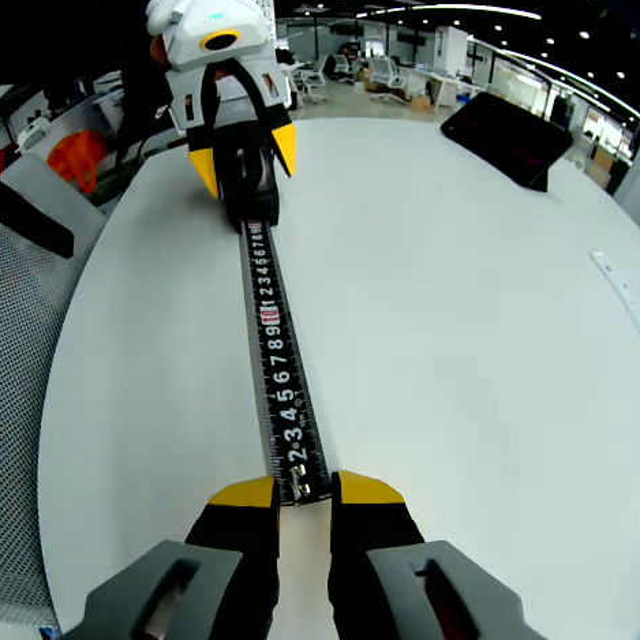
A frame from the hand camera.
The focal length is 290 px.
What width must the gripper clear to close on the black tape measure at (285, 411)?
It's about 25mm across.
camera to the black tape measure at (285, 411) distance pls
137mm, roughly.
